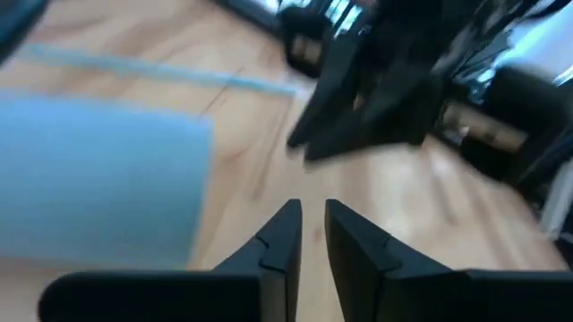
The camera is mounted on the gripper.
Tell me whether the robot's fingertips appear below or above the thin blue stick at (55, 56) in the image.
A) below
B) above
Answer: A)
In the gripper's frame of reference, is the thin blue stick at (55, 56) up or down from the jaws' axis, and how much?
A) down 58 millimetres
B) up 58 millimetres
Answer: B)
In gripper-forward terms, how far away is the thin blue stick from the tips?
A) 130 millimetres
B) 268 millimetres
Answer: A)
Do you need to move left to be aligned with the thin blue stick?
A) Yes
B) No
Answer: A)
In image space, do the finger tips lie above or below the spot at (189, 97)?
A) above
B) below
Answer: B)
